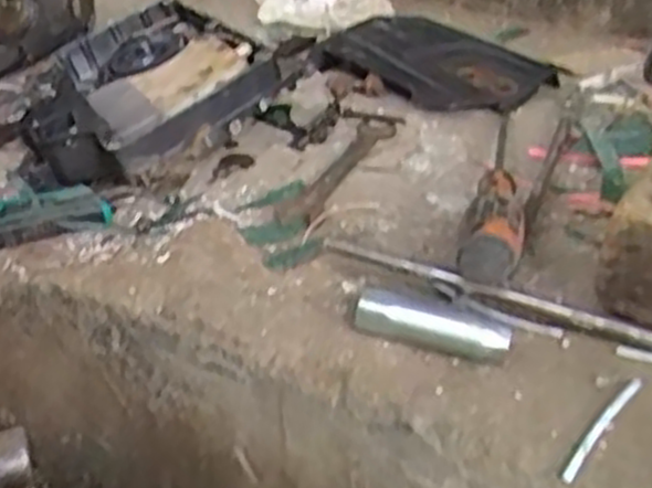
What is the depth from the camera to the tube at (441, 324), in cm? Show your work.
Edges: (354, 305), (511, 345)
Physical span across the line of sight ≈ 7.3 cm
Span in pixels = sqrt((511 - 354)^2 + (345 - 305)^2) = 162 px
Focal length ≈ 870 px
Distance = focal length * physical span / span in pixels = 870 * 7.3 / 162 = 39.2 cm
